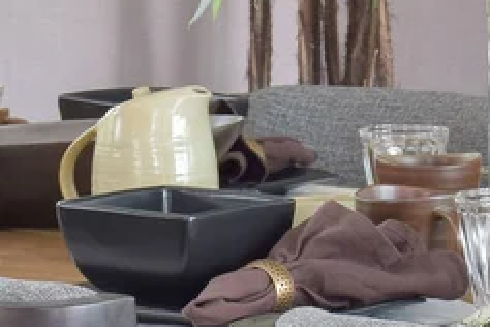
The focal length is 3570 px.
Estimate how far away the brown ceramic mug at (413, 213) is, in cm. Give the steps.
Edges: (354, 201), (455, 224)
Physical size: about 8.2 cm
Size in the image = sqrt((455 - 354)^2 + (224 - 201)^2) = 104 px
Distance = focal length * physical size / size in the image = 3570 * 8.2 / 104 = 281.5 cm
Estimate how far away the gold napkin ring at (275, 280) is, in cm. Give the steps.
Edges: (259, 259), (290, 308)
Physical size: about 4.3 cm
Size in the image = sqrt((290 - 259)^2 + (308 - 259)^2) = 58 px
Distance = focal length * physical size / size in the image = 3570 * 4.3 / 58 = 264.7 cm
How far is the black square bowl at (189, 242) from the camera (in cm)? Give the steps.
Edges: (57, 215), (292, 226)
Physical size: about 18.0 cm
Size in the image = sqrt((292 - 57)^2 + (226 - 215)^2) = 235 px
Distance = focal length * physical size / size in the image = 3570 * 18.0 / 235 = 273.4 cm
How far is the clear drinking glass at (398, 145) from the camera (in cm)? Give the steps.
Edges: (361, 156), (449, 141)
Physical size: about 7.8 cm
Size in the image = sqrt((449 - 361)^2 + (156 - 141)^2) = 89 px
Distance = focal length * physical size / size in the image = 3570 * 7.8 / 89 = 312.9 cm
